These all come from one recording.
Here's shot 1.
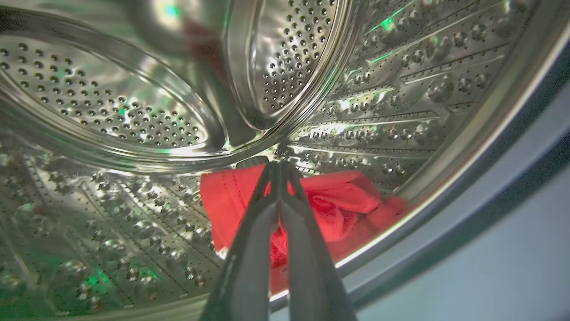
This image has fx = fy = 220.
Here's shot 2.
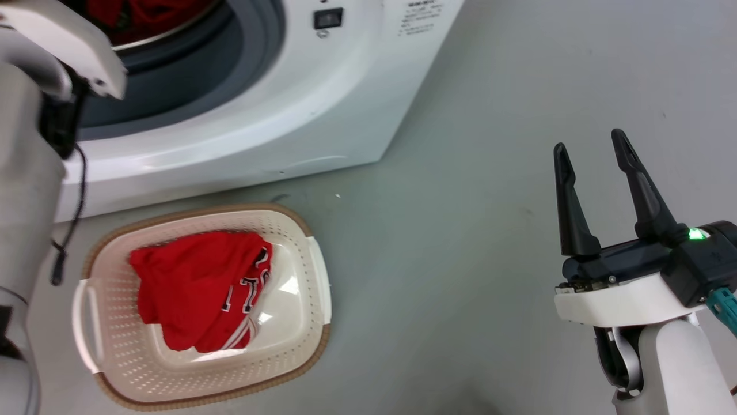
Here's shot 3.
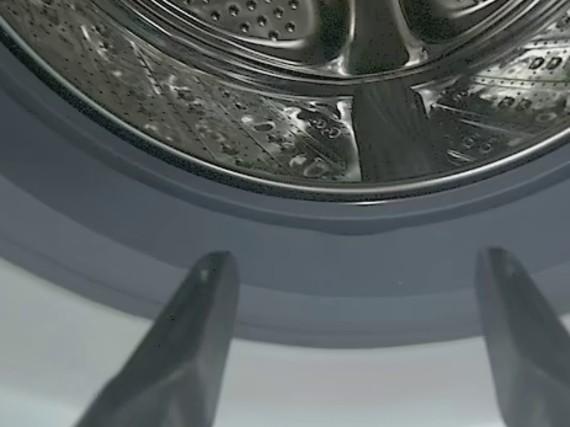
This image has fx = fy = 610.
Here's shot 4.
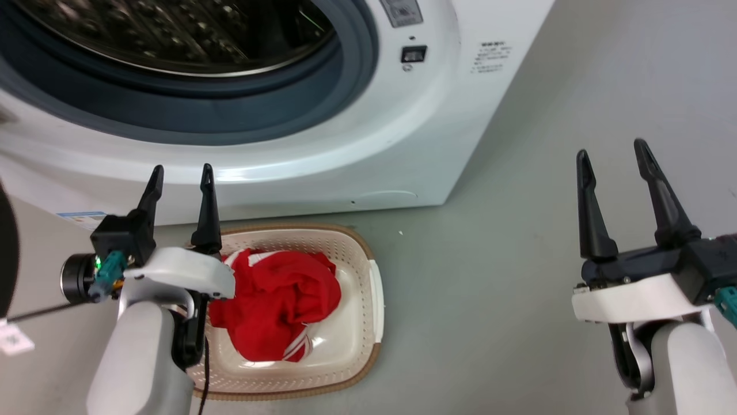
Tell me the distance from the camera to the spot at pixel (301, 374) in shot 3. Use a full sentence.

The spot at pixel (301, 374) in shot 3 appears at a camera distance of 10.2 inches.

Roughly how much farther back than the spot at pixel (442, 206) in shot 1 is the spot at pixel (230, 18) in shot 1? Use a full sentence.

The camera's distance to the spot at pixel (230, 18) in shot 1 is greater than its distance to the spot at pixel (442, 206) in shot 1 by 5.7 inches.

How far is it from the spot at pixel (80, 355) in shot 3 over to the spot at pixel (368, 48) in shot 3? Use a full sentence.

Measured in 3D, the distance from the spot at pixel (80, 355) in shot 3 to the spot at pixel (368, 48) in shot 3 is 16.6 inches.

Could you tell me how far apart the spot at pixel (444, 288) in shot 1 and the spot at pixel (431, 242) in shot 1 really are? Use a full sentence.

A string stretched from the spot at pixel (444, 288) in shot 1 to the spot at pixel (431, 242) in shot 1 would measure 1.1 inches.

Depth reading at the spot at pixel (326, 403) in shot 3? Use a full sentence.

The spot at pixel (326, 403) in shot 3 appears at a camera distance of 10.7 inches.

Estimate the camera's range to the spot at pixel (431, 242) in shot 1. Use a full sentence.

The spot at pixel (431, 242) in shot 1 appears at a camera distance of 6.1 inches.

